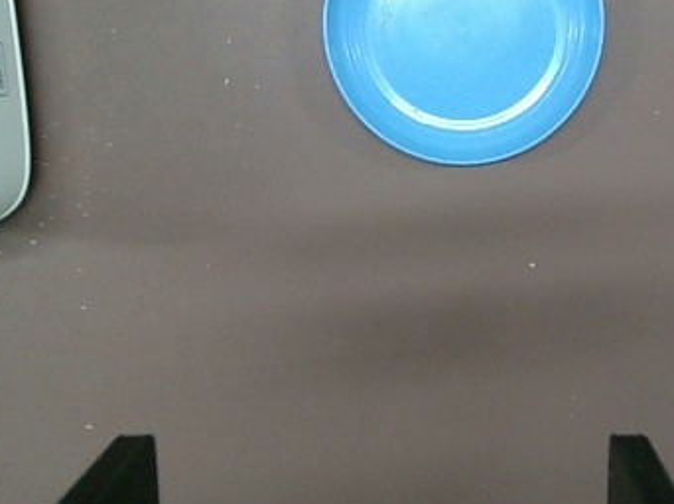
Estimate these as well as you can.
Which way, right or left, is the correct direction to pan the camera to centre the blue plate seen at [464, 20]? Right
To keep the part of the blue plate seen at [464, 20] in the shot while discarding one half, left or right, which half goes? Left
